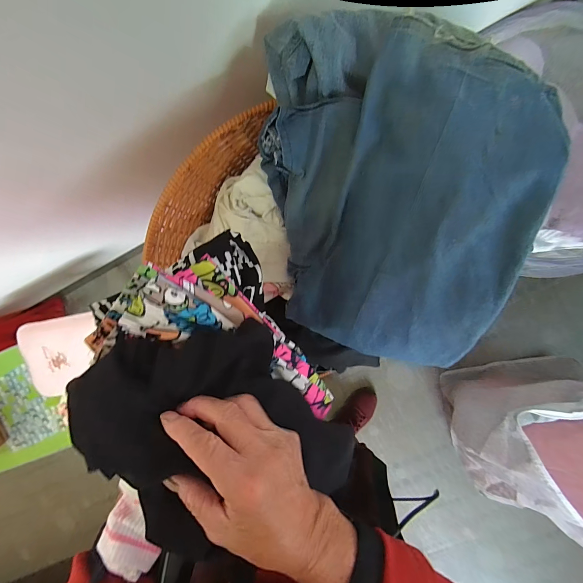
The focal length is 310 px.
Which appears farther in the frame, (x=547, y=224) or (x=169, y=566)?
(x=547, y=224)

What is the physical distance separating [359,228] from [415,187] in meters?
0.073

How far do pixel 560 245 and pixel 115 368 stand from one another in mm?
827

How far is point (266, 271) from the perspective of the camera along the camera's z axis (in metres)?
0.479

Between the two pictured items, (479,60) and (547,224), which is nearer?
(479,60)

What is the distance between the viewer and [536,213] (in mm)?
297

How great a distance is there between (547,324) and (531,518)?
61.5 cm

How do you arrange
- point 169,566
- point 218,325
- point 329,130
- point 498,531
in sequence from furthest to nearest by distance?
point 498,531 → point 329,130 → point 169,566 → point 218,325

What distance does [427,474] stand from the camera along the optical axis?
106.7 centimetres

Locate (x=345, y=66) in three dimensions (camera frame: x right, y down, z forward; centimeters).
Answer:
(5.7, -24.1, 33.2)

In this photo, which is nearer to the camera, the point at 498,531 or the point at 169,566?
the point at 169,566

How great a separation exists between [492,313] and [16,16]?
887 millimetres

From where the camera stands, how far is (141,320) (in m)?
0.252

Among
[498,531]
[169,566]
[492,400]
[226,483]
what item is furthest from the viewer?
[498,531]

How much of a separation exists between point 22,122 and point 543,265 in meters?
1.194

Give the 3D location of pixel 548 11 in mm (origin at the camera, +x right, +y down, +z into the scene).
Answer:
(530, -580, 649)

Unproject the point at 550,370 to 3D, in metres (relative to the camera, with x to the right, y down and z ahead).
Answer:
(0.692, 0.210, 0.854)

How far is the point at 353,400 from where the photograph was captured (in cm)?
103.6

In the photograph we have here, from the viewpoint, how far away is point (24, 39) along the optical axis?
0.566 meters

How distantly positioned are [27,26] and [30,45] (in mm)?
38

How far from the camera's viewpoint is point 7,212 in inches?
29.41

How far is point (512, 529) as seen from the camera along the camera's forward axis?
103.4 cm

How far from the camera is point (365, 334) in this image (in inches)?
15.52
